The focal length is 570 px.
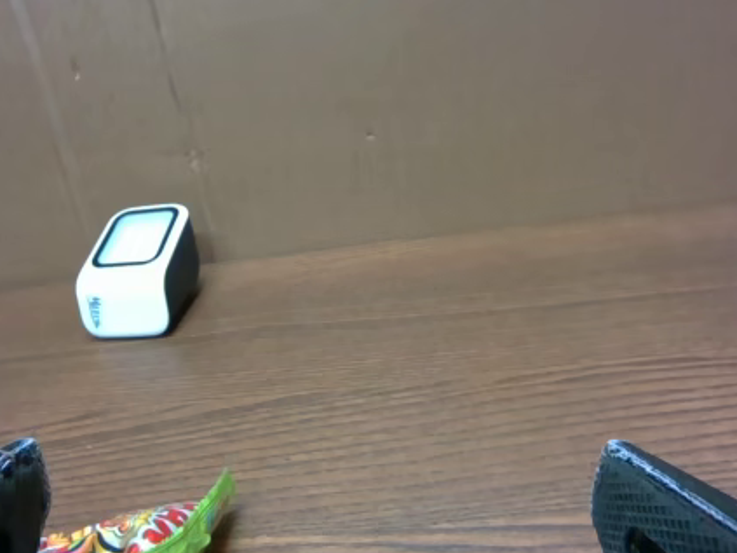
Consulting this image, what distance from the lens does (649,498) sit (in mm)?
84

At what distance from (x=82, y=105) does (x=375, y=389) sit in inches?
17.12

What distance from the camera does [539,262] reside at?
0.552 meters

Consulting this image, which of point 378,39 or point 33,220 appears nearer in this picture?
point 378,39

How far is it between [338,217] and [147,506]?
37.6 cm

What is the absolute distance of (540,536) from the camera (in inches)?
11.44

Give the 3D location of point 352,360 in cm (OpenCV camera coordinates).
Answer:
(-1.3, 6.5, 44.1)

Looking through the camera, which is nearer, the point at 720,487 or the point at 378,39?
the point at 720,487

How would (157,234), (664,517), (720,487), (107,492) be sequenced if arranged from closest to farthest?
1. (664,517)
2. (720,487)
3. (107,492)
4. (157,234)

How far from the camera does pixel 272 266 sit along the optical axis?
616 mm

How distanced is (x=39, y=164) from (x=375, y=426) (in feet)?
1.597

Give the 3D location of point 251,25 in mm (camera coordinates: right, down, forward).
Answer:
(-115, -247, 541)

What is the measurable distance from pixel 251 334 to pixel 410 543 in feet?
0.820

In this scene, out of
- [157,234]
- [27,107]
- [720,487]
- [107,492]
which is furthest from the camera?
[27,107]

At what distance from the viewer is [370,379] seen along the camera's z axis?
16.47 inches

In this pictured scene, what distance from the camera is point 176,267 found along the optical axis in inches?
20.31

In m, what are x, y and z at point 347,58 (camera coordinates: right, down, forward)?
(-0.022, -0.216, 0.556)

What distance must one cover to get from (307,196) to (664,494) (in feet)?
1.843

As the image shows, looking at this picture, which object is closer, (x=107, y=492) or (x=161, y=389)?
(x=107, y=492)

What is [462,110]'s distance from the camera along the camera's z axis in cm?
58.2

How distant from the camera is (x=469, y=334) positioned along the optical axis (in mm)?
456

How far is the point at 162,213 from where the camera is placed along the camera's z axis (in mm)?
549

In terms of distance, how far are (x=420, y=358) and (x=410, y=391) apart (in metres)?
0.039
